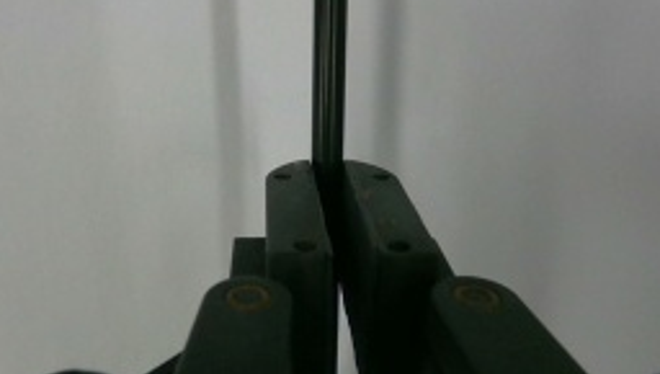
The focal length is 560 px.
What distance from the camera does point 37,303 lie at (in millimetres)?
156

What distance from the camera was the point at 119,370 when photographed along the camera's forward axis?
0.524 feet

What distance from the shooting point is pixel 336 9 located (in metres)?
0.09

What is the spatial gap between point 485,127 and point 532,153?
1.4 centimetres

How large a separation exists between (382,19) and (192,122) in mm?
58

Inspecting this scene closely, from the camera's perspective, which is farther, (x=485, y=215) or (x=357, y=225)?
(x=485, y=215)

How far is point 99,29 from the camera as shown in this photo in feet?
0.47

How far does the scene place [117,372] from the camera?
160 mm

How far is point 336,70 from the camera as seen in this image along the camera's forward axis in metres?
0.10

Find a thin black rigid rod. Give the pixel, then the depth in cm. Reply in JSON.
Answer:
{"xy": [328, 16], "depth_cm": 9.2}

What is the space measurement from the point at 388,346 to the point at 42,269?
11.9 cm

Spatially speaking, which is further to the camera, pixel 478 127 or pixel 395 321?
pixel 478 127

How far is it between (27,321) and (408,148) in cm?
12.0

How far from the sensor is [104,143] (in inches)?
5.87

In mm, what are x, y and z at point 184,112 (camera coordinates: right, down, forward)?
(-40, -20, 149)

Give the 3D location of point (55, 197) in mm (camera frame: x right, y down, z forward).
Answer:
(-77, 3, 151)

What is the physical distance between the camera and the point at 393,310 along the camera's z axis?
7.4cm
